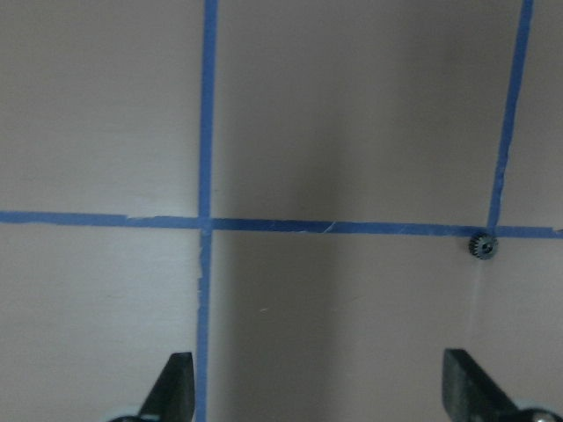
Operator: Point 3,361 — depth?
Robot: around 35.3 cm
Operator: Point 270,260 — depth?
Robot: around 34.6 cm
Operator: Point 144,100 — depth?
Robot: around 31.9 cm
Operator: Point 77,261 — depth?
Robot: around 33.9 cm
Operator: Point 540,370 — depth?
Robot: around 37.8 cm
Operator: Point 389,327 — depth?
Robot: around 36.3 cm
